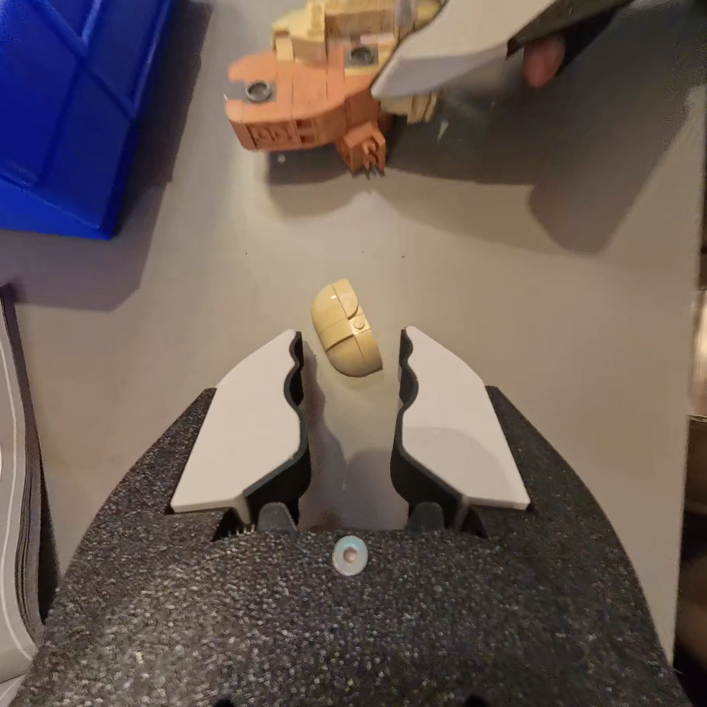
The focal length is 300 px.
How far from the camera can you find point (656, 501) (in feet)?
0.43

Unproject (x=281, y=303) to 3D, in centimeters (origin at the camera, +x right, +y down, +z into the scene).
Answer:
(-3.8, -2.6, 15.7)

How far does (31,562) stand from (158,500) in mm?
140

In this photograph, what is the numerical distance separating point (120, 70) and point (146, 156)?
0.04 m

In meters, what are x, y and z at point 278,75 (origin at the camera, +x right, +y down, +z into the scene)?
(-0.035, -0.131, 0.140)

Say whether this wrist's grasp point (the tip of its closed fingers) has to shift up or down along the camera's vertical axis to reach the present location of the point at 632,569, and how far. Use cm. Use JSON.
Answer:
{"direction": "down", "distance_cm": 4.8}

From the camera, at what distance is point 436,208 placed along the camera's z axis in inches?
6.34

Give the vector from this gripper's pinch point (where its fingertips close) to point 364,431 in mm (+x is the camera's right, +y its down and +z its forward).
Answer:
(6, 47, 0)

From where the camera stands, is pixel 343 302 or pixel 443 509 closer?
pixel 443 509

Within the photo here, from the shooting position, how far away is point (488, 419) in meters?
0.08

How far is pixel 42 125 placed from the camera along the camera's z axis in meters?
0.11

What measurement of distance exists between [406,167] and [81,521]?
0.25 m

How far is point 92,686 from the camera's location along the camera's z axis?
3.7 cm

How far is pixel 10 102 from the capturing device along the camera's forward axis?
10.2 cm

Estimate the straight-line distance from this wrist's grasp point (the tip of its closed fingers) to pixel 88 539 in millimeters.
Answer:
110

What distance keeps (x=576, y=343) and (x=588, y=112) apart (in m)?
0.13

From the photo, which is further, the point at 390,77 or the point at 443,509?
the point at 390,77

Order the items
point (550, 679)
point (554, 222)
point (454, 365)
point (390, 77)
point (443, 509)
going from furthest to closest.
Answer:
point (554, 222), point (390, 77), point (454, 365), point (443, 509), point (550, 679)

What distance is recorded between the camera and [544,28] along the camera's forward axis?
0.343 feet

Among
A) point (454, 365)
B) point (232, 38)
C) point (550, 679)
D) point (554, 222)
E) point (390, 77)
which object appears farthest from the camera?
point (232, 38)

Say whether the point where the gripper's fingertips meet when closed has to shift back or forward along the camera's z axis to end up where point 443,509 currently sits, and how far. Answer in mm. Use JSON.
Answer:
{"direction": "back", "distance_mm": 80}

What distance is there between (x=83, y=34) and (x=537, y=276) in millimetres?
226

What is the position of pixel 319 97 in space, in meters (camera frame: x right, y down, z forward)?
(-0.015, -0.118, 0.136)

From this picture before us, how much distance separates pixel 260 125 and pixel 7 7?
8.2cm

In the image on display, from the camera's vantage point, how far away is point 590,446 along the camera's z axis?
0.14 m

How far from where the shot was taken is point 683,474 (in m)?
0.13

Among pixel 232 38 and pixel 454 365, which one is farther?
pixel 232 38
